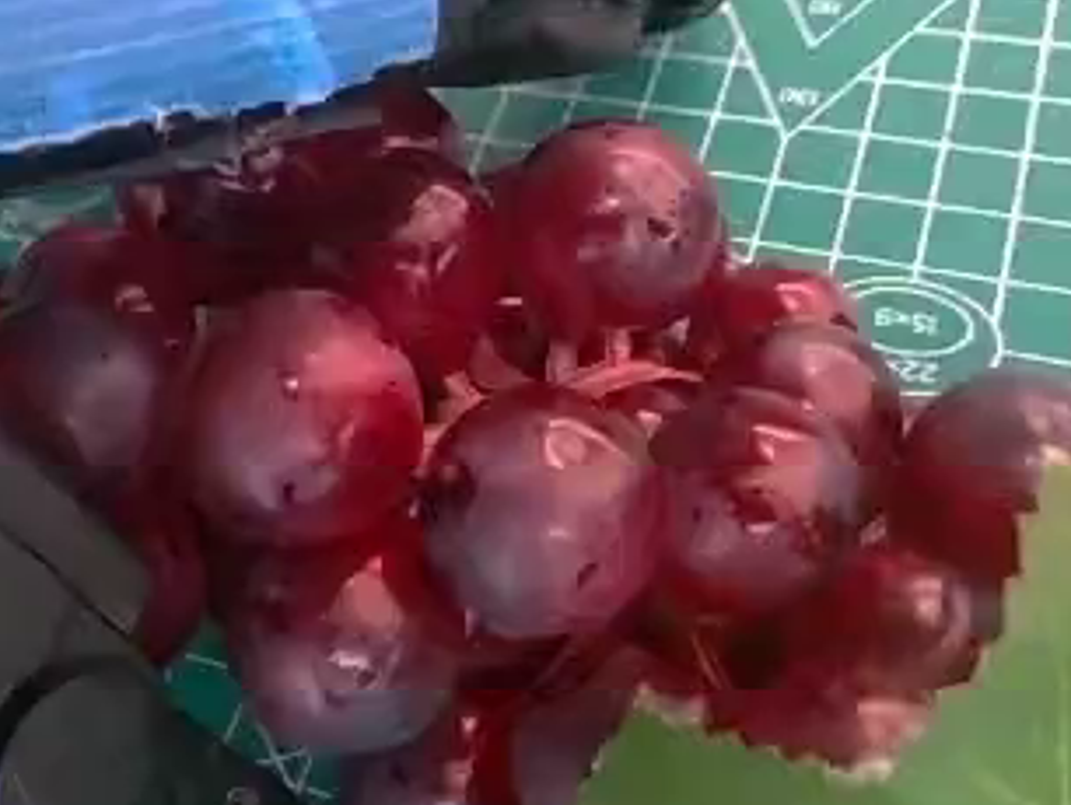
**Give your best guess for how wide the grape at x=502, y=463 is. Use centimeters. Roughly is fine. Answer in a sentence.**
The grape at x=502, y=463 has a width of 2 cm.

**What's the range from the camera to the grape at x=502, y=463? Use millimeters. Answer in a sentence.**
The estimated depth of the grape at x=502, y=463 from the camera is 108 mm.

